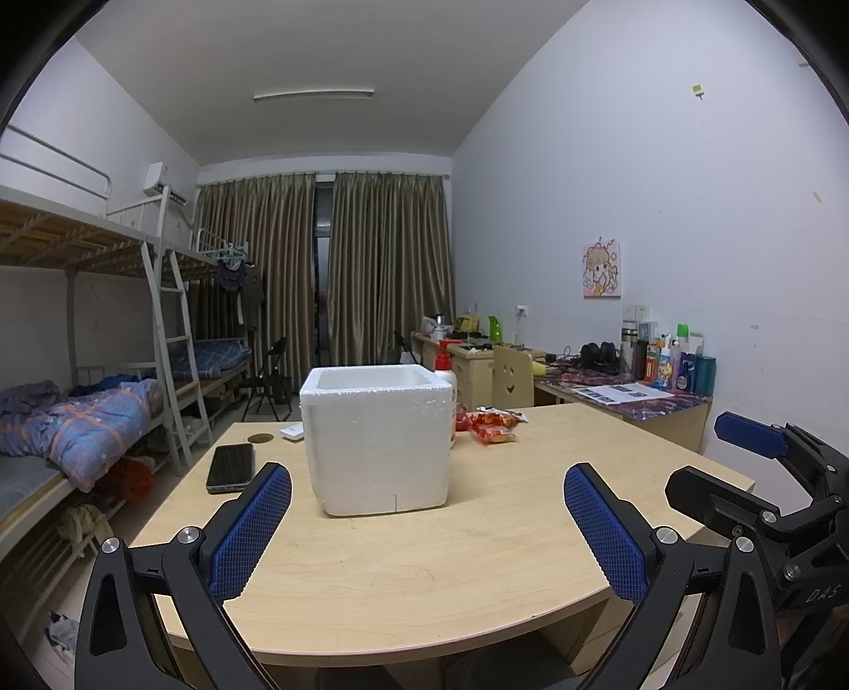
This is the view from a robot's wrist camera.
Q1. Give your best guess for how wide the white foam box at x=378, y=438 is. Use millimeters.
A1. Probably around 166 millimeters.

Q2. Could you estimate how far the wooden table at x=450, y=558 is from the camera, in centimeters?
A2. About 29.2 centimeters from the camera.

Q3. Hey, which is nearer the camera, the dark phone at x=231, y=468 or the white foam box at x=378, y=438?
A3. The closer one is the white foam box.

